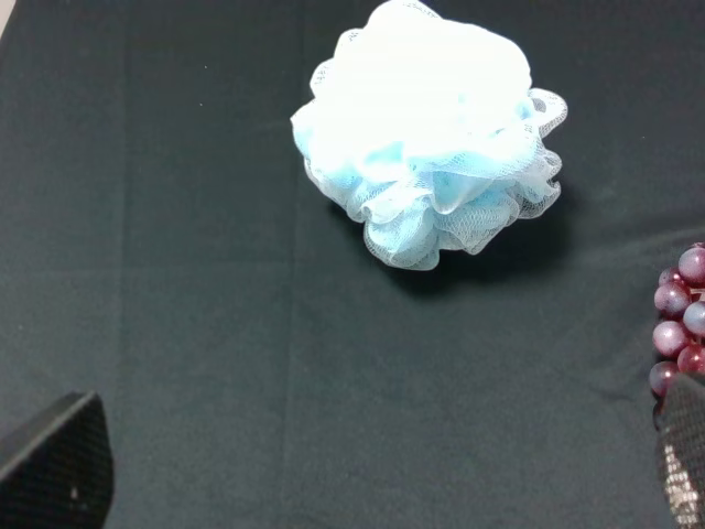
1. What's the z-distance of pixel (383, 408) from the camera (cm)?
35.7 centimeters.
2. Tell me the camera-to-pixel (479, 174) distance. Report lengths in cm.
33.2 centimeters.
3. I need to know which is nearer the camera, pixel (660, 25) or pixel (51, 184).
Pixel (51, 184).
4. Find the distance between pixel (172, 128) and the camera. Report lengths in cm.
46.0 centimeters.
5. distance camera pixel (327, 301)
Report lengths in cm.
39.0 centimeters.
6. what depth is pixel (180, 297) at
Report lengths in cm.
39.2 centimeters.
